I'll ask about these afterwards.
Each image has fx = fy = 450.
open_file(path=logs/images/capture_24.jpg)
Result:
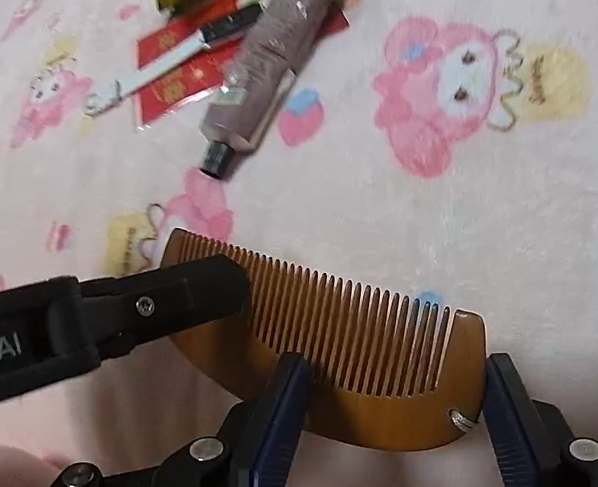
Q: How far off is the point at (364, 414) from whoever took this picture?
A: That's 11.4 cm.
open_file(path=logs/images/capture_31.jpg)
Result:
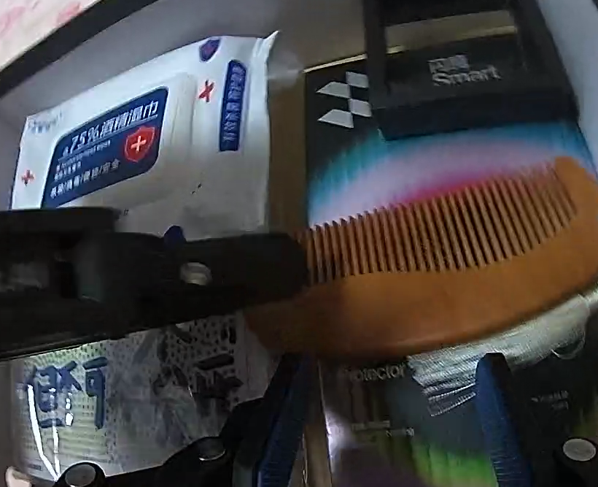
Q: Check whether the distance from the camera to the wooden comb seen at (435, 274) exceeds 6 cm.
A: Yes
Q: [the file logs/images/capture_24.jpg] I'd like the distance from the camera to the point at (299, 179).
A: Roughly 20.3 cm from the viewpoint.
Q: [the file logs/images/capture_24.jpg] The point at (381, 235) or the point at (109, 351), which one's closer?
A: The point at (109, 351) is closer to the camera.
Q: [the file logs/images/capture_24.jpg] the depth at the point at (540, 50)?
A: That's 17.0 cm.
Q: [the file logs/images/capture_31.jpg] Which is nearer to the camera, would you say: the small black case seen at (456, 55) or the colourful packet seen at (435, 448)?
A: The colourful packet is the nearer one.
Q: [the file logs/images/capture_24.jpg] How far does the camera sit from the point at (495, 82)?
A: Around 17.4 cm.
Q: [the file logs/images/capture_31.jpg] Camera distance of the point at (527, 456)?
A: It's roughly 7.0 cm from the lens.
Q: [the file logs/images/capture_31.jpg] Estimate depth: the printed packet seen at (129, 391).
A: About 17.0 cm.
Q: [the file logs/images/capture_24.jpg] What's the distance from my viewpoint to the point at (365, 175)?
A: Maybe 18.8 cm.
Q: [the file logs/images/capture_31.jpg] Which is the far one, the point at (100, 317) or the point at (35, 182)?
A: The point at (35, 182), it's more distant.
